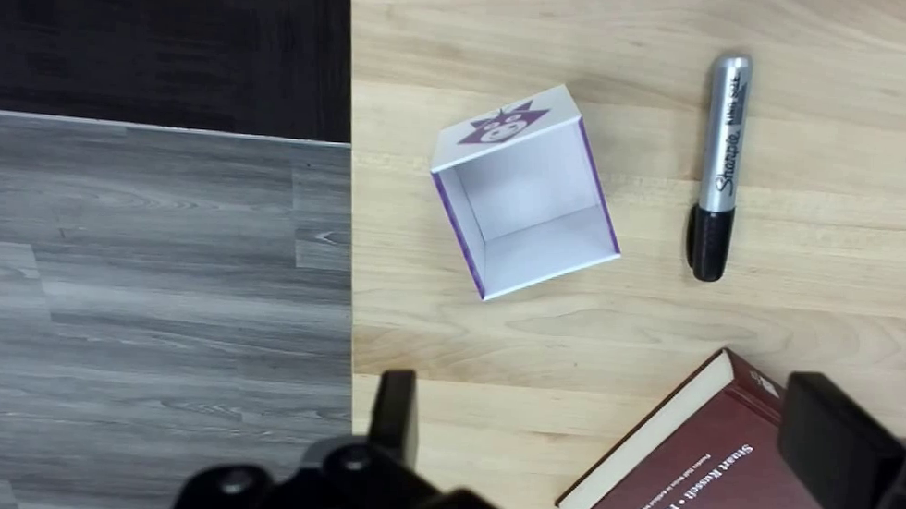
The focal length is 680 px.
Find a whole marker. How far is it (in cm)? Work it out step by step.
Pixel: (722, 150)
Endpoints: (701, 280), (735, 53)
Span in pixels = √((735 - 701)² + (280 - 53)²) = 230 px
Real span ≈ 13.9 cm
Depth = focal length · real span / span in pixels = 680 · 13.9 / 230 = 41.1 cm
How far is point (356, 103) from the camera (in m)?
0.411
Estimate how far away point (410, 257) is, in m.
0.462
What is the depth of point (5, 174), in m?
1.356
